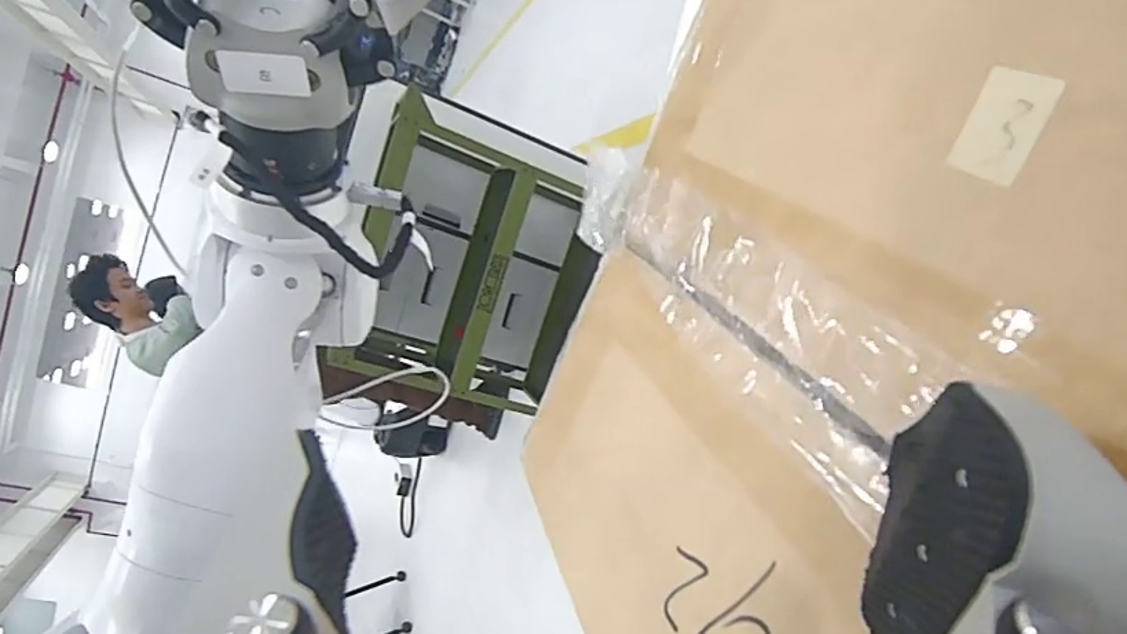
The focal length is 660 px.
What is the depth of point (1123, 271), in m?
0.092
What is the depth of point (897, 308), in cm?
12.9
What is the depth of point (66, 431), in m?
5.411
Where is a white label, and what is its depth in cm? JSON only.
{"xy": [1014, 106], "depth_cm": 11.3}
